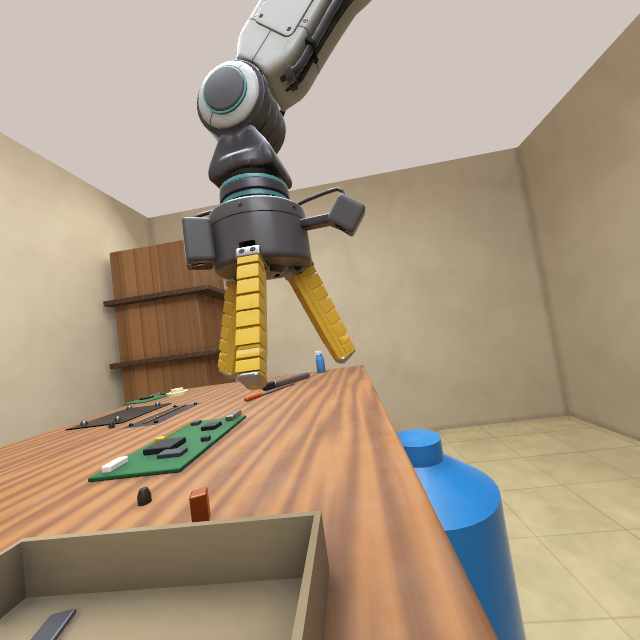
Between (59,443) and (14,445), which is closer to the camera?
(59,443)

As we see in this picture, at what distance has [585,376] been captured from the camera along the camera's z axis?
2233 mm

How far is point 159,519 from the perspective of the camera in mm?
330

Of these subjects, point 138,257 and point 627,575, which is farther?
point 138,257

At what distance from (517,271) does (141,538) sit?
10.037 feet

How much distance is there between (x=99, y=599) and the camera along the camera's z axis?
0.228 metres

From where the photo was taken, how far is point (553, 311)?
247.0cm

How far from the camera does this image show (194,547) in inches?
9.02

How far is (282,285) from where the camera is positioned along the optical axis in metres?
2.757

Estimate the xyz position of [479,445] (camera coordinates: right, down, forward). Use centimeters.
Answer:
(118.2, 93.0, 214.4)

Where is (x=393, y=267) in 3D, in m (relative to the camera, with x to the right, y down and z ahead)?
(0.677, -0.484, 2.665)

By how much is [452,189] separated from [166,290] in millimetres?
2607

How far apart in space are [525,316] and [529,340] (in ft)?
0.694

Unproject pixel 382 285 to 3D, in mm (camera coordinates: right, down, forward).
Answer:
(576, -318, 2667)

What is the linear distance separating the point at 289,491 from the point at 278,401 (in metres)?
0.564

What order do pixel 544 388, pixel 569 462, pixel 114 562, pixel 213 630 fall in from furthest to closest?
pixel 544 388 > pixel 569 462 > pixel 114 562 > pixel 213 630

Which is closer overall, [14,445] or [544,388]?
[14,445]

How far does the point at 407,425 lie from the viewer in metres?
2.588

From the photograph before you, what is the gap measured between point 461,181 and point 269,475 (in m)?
3.013

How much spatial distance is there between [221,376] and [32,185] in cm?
173.6

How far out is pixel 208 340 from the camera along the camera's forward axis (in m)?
2.245

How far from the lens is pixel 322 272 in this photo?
272.6 cm

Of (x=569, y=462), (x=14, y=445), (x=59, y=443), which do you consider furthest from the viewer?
(x=569, y=462)
